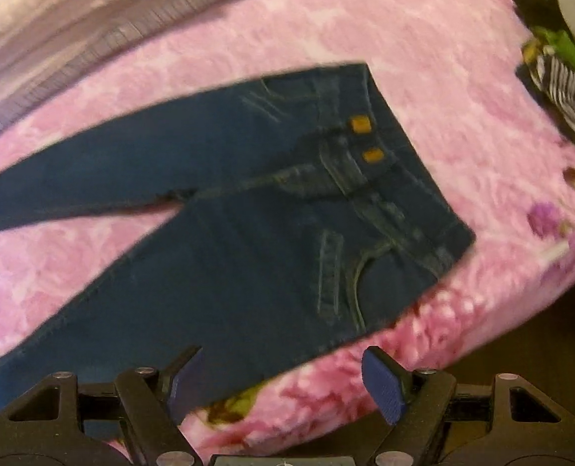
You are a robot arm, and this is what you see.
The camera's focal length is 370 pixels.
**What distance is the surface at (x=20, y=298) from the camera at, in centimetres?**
47.5 centimetres

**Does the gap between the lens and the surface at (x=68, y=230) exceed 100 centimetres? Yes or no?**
no

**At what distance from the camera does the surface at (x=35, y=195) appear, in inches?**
22.3 inches

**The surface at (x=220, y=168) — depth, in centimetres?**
50.8 centimetres

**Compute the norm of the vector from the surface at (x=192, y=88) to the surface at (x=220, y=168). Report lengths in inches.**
8.6 inches

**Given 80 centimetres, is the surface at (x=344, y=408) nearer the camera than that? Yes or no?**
yes

